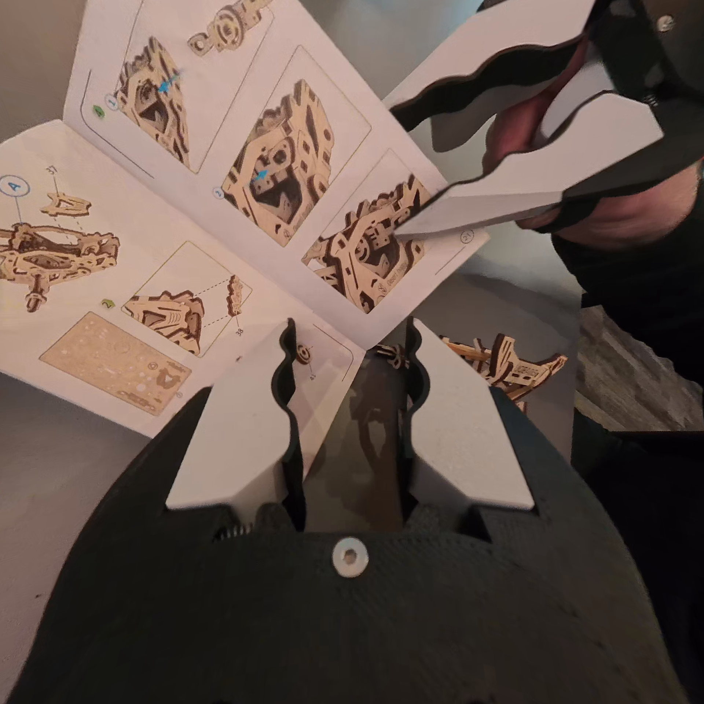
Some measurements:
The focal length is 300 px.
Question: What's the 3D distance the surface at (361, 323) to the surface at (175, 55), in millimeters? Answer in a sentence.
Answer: A straight line from the surface at (361, 323) to the surface at (175, 55) would be 129 mm long.

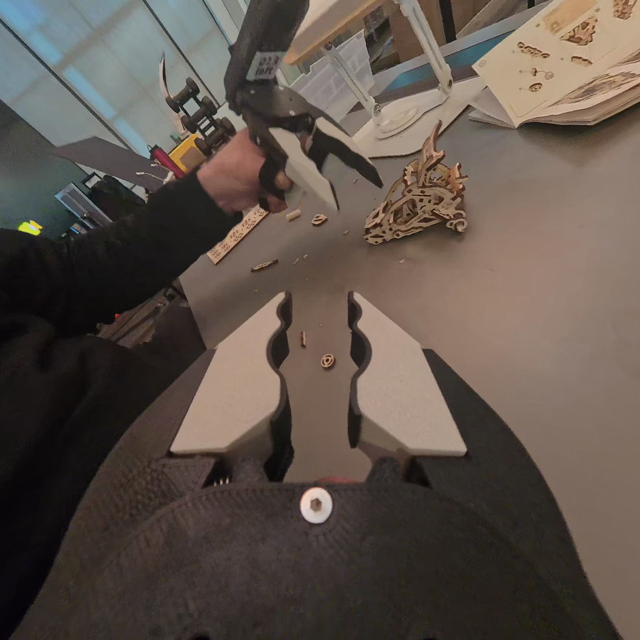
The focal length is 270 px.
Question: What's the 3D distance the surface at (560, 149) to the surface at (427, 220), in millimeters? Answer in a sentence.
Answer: A straight line from the surface at (560, 149) to the surface at (427, 220) would be 125 mm long.

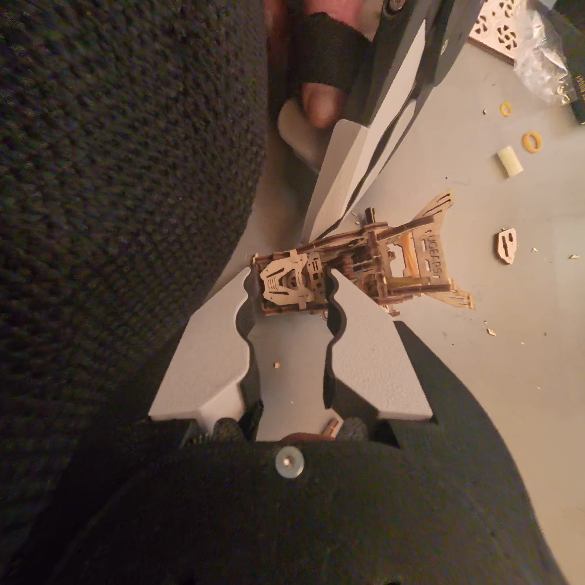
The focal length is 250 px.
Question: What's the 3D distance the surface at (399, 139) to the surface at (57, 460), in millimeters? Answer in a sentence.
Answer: A straight line from the surface at (399, 139) to the surface at (57, 460) would be 207 mm long.

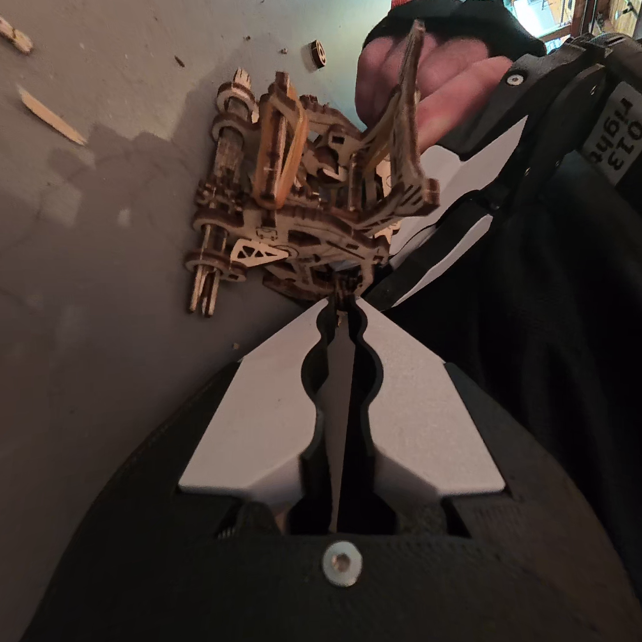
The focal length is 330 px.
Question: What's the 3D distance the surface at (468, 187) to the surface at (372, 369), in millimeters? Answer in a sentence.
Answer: A straight line from the surface at (468, 187) to the surface at (372, 369) would be 102 mm long.

